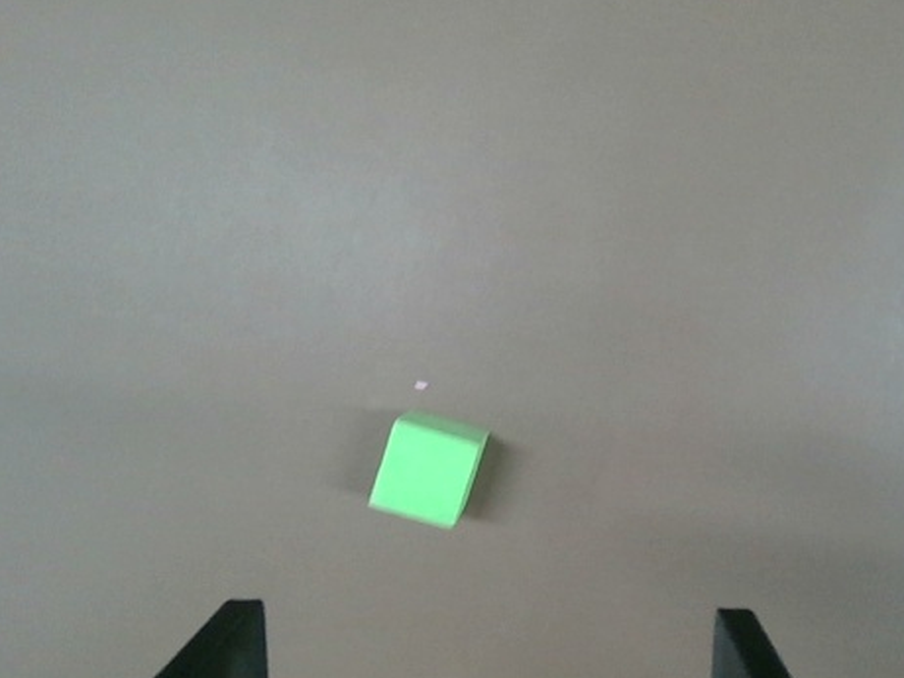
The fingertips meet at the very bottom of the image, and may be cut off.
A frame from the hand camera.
In 3D, how far are the fingertips from the green cube at [435, 452]?

My estimate: 347 mm.

